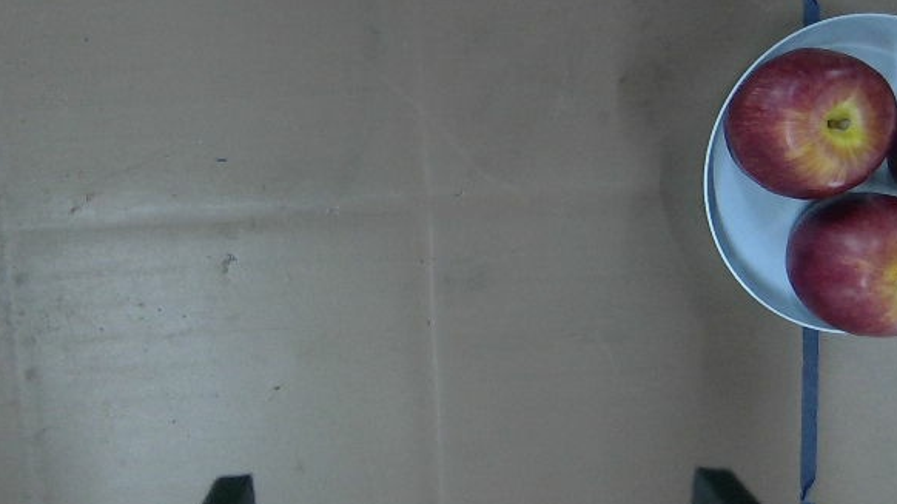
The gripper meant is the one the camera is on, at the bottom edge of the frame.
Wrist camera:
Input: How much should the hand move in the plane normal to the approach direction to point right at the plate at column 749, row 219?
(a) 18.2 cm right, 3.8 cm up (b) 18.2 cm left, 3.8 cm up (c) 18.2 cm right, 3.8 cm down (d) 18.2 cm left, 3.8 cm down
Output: (a)
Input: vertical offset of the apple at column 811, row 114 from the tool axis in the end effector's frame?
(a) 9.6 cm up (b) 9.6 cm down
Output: (a)
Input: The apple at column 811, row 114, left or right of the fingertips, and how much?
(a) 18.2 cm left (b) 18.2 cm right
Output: (b)
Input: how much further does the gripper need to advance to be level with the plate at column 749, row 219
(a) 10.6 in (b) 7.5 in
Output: (a)
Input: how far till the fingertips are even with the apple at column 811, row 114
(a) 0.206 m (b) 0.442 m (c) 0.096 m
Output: (a)
